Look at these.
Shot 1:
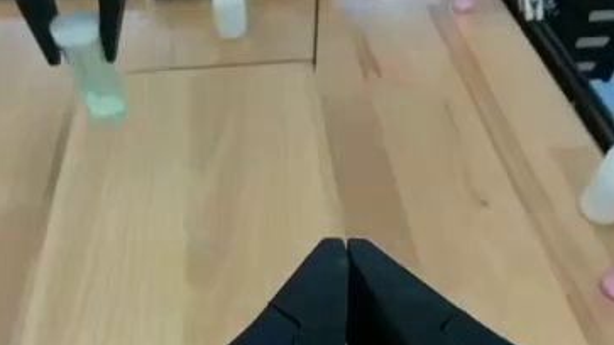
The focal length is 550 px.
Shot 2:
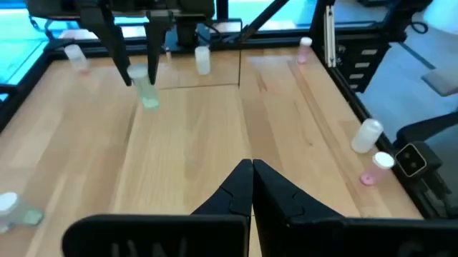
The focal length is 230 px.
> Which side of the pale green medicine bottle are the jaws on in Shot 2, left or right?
right
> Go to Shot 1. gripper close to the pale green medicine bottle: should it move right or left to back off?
right
